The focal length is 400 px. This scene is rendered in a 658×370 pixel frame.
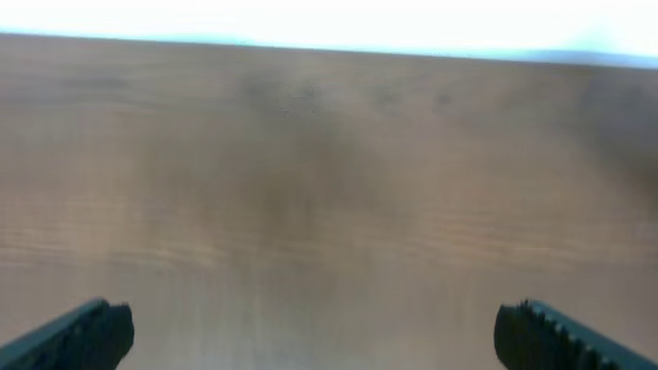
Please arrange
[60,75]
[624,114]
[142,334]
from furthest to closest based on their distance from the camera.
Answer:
1. [624,114]
2. [60,75]
3. [142,334]

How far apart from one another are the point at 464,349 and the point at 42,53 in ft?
2.306

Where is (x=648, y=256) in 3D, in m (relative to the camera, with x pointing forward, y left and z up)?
(0.543, -0.427, -0.095)

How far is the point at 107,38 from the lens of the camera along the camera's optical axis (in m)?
0.594

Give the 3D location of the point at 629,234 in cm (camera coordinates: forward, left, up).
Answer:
(55.4, -41.0, -6.7)

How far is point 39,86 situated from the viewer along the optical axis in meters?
0.546

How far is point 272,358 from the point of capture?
437 millimetres

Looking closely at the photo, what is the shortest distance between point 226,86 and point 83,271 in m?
0.308

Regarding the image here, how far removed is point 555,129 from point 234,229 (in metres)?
0.499

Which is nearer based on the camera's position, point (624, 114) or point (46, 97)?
point (46, 97)

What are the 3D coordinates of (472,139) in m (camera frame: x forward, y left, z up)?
(0.592, -0.210, 0.067)

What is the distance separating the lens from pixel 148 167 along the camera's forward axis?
51.4 cm

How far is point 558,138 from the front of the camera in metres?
0.611

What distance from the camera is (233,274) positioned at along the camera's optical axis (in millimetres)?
469

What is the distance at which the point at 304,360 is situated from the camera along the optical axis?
0.440 meters

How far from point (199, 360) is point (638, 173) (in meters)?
0.656

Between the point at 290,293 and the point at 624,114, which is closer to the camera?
the point at 290,293

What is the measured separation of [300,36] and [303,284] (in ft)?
1.251

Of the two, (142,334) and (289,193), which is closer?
(142,334)

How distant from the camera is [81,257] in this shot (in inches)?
17.97

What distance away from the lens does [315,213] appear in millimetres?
514

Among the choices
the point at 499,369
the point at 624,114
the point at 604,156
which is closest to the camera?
the point at 499,369

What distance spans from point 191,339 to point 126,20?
1.526 feet
